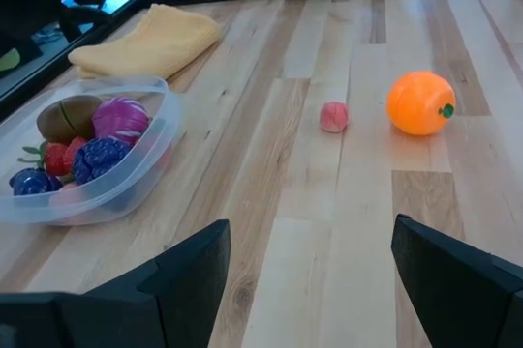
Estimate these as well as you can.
Operator: Find the true width of the orange toy fruit @ (422, 96).
Options: 5.3 cm | 10.5 cm
Robot: 5.3 cm
Operator: Could you estimate how far the orange toy fruit @ (422, 96) is from the camera?
Options: 110.0 cm | 25.9 cm | 53.4 cm
Robot: 25.9 cm
